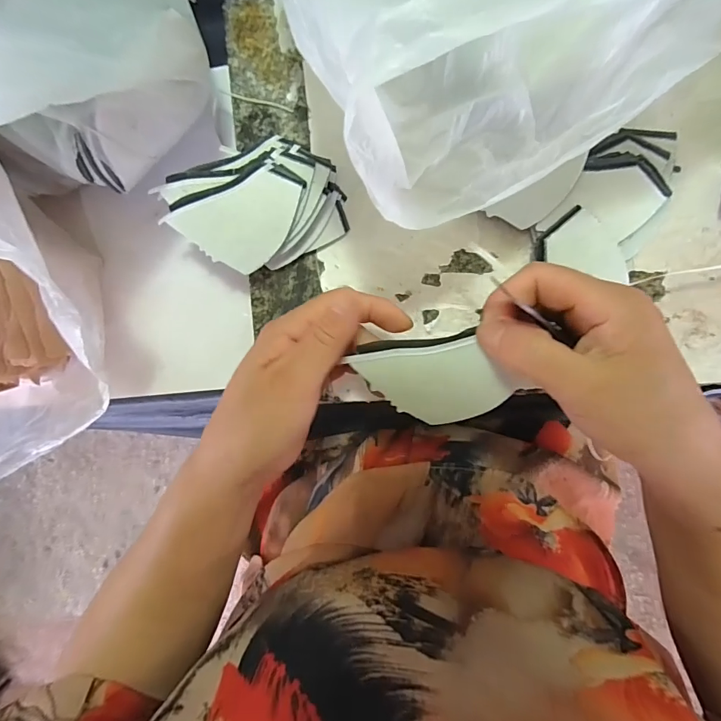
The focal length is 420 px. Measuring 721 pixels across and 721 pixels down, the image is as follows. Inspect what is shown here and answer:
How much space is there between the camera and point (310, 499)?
416 millimetres

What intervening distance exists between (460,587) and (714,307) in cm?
25.5

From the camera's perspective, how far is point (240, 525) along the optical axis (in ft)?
0.885

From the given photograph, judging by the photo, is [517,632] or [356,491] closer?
[517,632]

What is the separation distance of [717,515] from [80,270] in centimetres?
41.7

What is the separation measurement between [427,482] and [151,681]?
0.757 feet

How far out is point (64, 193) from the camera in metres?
0.330

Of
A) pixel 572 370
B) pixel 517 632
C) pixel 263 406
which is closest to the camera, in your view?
pixel 572 370

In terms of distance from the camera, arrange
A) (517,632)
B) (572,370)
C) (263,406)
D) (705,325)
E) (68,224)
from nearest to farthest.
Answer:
1. (572,370)
2. (263,406)
3. (517,632)
4. (705,325)
5. (68,224)

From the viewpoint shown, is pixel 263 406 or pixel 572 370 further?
pixel 263 406

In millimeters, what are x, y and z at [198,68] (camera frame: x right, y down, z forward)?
(-103, -186, 249)

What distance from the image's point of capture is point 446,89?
0.197 metres

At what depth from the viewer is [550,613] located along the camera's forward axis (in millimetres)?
269

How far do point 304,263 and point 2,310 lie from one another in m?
0.210

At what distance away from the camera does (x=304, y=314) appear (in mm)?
235

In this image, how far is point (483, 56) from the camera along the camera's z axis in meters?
0.189

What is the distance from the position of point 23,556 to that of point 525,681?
5.049 feet

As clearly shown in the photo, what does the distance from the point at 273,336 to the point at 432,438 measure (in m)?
0.254

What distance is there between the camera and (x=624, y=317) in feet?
0.616

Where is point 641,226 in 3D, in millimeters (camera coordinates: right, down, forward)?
(184, -89, 270)

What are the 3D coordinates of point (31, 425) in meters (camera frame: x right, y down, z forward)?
(-0.281, 0.053, 0.359)

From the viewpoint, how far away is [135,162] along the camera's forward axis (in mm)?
276
